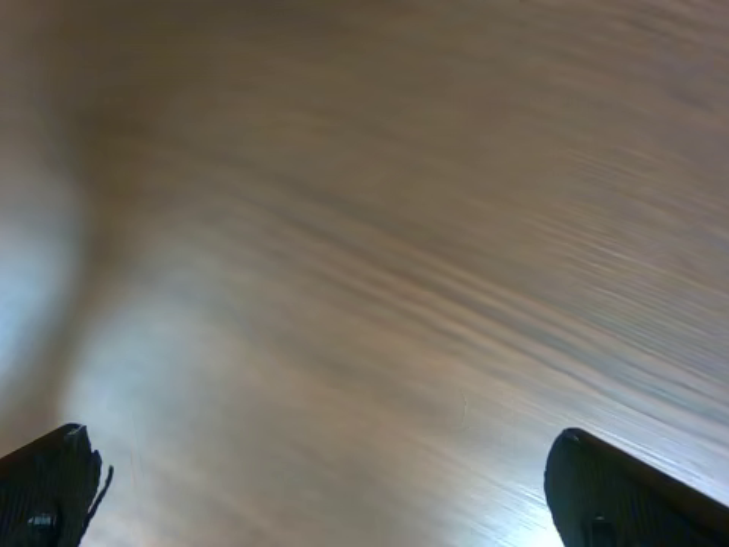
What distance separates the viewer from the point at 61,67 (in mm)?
316

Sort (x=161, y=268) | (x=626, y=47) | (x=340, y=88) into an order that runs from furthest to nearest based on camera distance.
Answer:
(x=161, y=268) → (x=340, y=88) → (x=626, y=47)

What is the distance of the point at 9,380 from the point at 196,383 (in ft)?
0.557

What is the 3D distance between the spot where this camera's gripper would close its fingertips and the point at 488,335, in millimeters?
193

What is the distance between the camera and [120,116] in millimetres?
310

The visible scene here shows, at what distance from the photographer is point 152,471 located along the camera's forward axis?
336 mm

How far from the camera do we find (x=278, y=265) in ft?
0.971

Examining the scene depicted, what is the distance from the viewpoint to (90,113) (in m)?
0.315

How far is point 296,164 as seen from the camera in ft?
0.939

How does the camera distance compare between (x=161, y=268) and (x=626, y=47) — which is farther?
(x=161, y=268)

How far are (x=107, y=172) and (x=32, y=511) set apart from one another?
29.3cm

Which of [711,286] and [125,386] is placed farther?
[125,386]

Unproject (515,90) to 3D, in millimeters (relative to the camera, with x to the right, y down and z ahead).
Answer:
(76, -93, 256)

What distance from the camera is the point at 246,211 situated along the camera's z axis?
0.297 metres

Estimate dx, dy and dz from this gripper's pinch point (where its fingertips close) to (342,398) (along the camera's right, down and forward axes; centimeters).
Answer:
(-0.5, 4.1, 20.2)

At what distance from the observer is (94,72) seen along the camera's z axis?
0.310 metres

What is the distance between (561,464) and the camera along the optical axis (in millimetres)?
95

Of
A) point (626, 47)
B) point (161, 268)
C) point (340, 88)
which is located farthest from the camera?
point (161, 268)

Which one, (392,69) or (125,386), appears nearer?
(392,69)

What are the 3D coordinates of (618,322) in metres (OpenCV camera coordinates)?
(0.127, 0.025, 0.258)

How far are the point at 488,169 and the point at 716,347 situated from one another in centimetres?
13.7

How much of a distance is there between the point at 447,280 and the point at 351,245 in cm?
5.7

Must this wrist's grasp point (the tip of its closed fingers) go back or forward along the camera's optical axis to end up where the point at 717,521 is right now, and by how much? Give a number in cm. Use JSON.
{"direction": "back", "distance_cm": 3.1}

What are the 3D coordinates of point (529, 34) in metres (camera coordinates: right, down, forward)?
(0.082, -0.119, 0.252)

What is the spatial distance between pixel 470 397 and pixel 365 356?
0.204 ft

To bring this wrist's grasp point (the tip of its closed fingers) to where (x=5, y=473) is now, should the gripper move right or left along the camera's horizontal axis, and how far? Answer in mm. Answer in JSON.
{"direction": "left", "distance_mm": 43}

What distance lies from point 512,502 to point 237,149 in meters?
0.257
